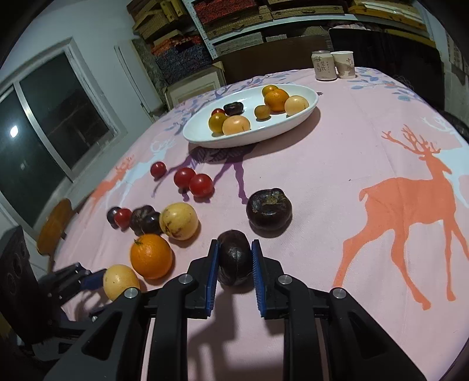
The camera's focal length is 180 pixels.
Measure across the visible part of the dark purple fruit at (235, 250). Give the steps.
Real size ≈ 4.2 cm
Opposite edges: (235, 229), (235, 286)
Apparent size = 286 − 229 = 57 px
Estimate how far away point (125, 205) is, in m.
0.283
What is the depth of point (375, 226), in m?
0.116
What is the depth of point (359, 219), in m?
0.126
